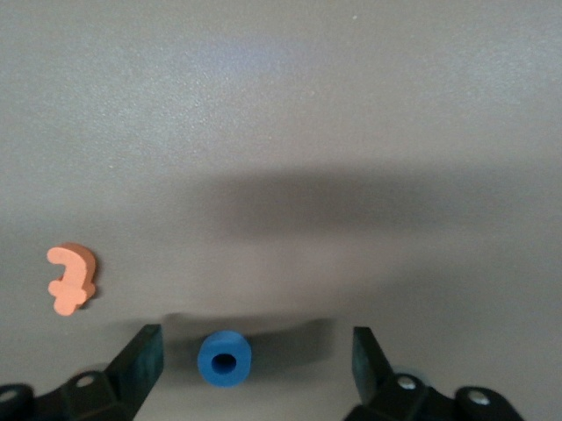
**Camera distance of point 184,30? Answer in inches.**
5.4 in or so.

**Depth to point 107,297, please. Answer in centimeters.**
15.5 cm, roughly.

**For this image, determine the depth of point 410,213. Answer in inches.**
Roughly 6.0 in from the viewpoint.

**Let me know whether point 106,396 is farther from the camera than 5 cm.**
yes

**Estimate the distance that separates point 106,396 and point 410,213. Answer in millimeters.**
It comes to 134 mm.

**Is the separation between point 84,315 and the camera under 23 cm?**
yes

